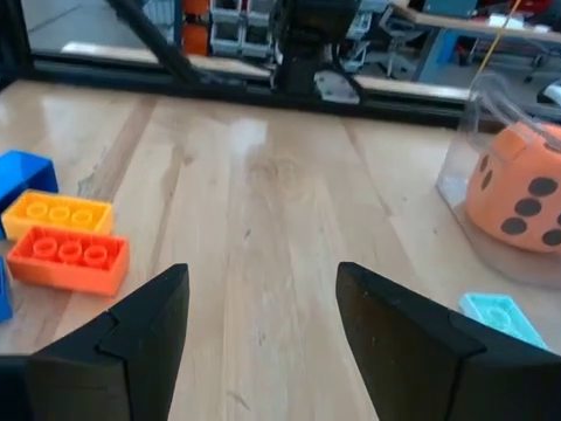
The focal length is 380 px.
How far away along the pointing direction is the orange dotted die at (531, 204) from the gripper fingertips, in millimetres? Tell me briefly.

About 171 millimeters, forward only.

What side-to-side motion aligns the claw with the orange dotted die at (531, 204), in millimetres? Answer in a sentence.

It comes to 219 millimeters to the right.

